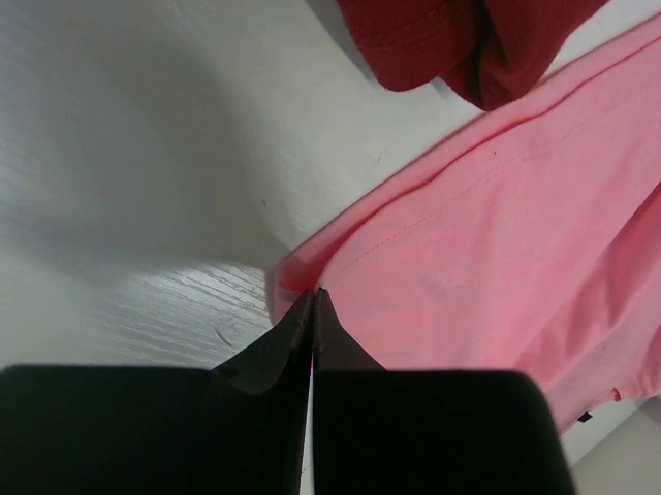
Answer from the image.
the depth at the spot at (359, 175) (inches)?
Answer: 5.6in
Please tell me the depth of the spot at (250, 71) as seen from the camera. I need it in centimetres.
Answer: 10.6cm
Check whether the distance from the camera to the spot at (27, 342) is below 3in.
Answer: no
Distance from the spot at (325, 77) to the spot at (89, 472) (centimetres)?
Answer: 11.1cm
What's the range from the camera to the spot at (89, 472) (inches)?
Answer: 1.1in
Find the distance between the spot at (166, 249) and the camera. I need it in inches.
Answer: 4.9in
